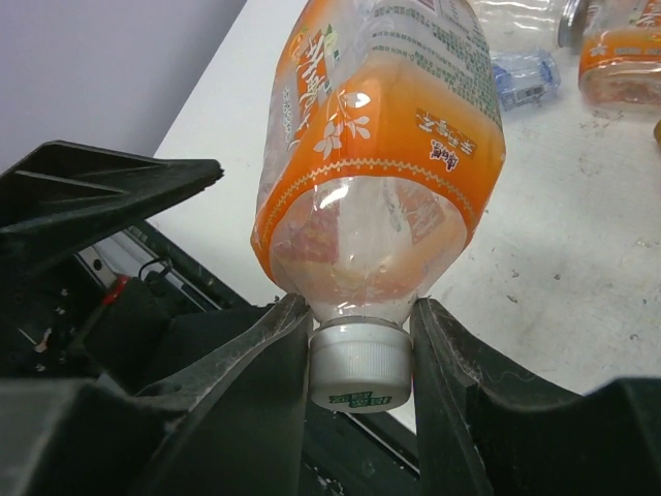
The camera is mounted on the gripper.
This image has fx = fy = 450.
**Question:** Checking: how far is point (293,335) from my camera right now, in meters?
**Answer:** Roughly 0.107 meters.

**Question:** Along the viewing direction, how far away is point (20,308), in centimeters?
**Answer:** Around 19.3 centimeters.

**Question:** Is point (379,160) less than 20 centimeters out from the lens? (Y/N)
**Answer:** Y

